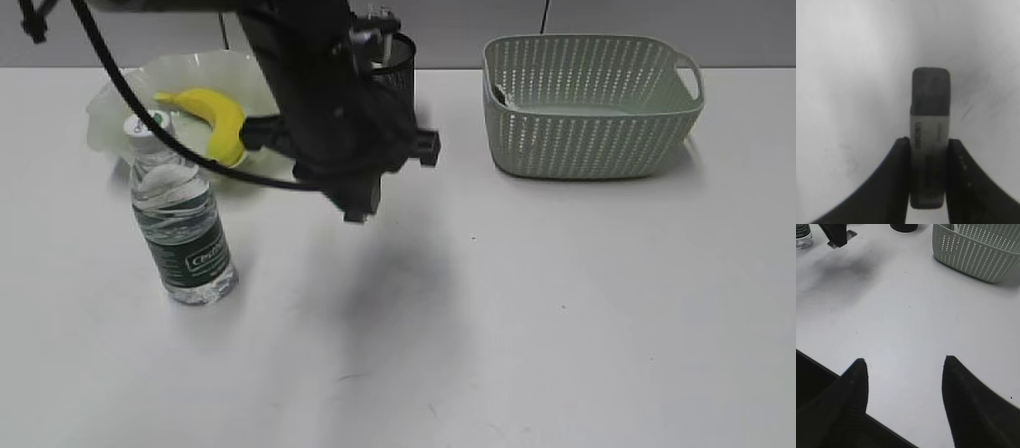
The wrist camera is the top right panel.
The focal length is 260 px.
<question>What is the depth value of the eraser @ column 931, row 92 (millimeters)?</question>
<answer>about 104 mm</answer>
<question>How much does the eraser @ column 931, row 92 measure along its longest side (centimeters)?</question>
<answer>about 6.1 cm</answer>
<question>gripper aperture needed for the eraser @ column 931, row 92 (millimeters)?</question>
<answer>about 16 mm</answer>
